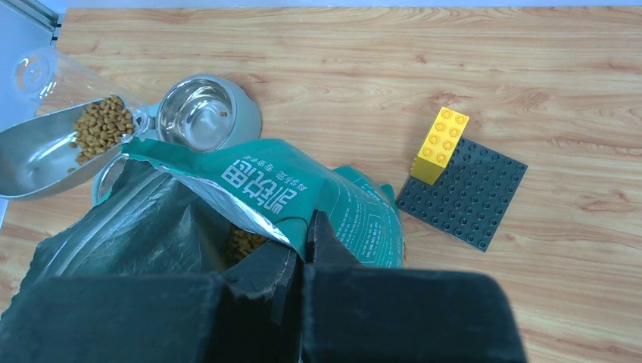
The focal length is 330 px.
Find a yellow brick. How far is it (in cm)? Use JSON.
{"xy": [431, 160], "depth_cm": 35.1}
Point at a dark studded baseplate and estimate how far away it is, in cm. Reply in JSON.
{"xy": [460, 204], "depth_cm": 42.9}
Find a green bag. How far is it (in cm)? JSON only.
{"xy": [263, 184], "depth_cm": 12.7}
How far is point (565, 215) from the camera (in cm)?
41.0
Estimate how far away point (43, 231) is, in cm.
57.0
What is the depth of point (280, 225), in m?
0.112
